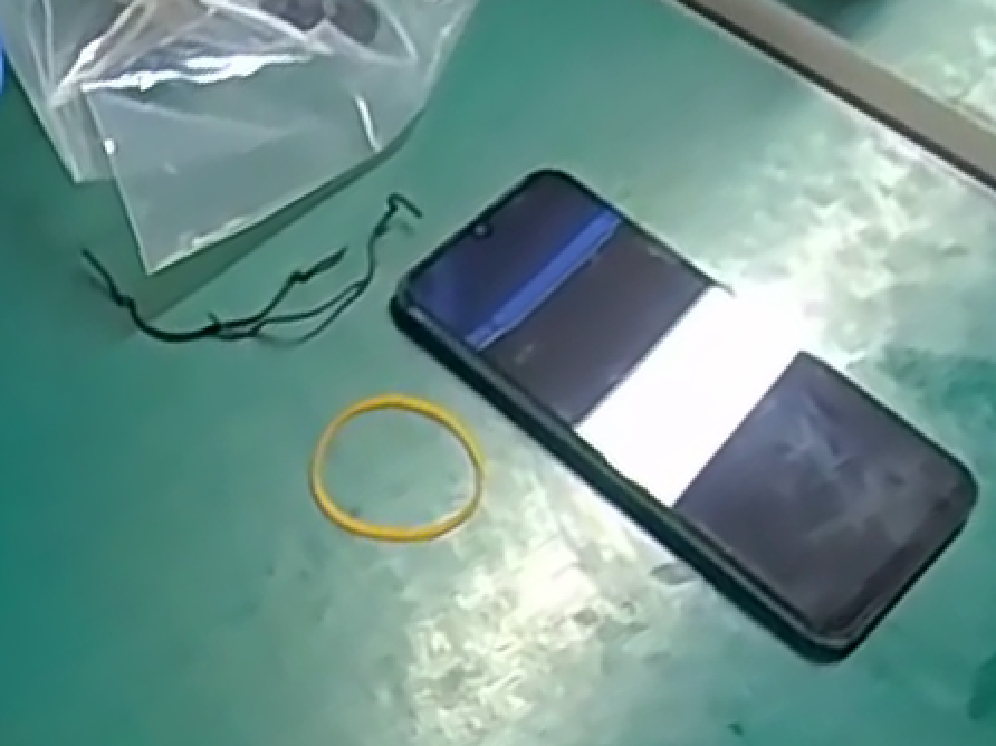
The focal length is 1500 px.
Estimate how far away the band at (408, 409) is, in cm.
40.6
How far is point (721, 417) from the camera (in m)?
0.406
